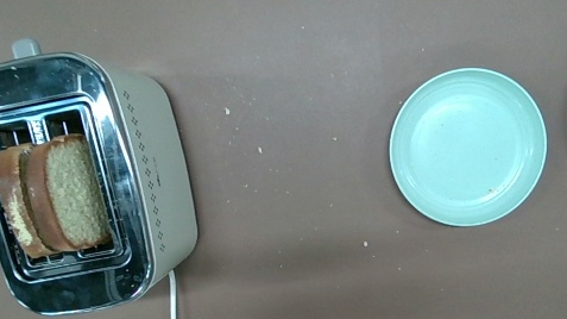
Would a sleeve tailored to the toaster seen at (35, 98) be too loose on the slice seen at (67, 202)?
yes
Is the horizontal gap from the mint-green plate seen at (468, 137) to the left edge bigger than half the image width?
yes
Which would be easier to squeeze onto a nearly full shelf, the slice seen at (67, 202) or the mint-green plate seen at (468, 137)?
the slice
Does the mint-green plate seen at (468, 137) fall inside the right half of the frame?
yes
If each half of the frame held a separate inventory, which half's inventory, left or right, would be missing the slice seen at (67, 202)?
right
